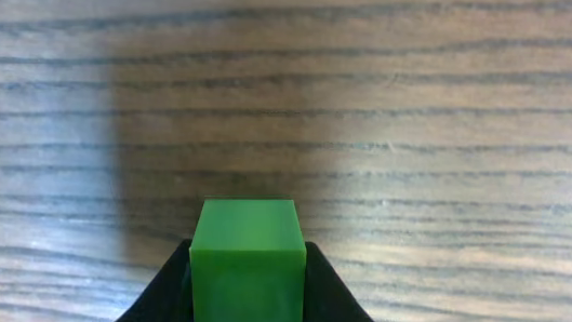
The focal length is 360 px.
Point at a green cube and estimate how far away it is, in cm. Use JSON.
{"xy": [249, 245], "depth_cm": 7.7}
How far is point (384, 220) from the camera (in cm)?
10.7
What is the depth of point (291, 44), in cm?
9.4
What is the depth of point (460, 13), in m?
0.092
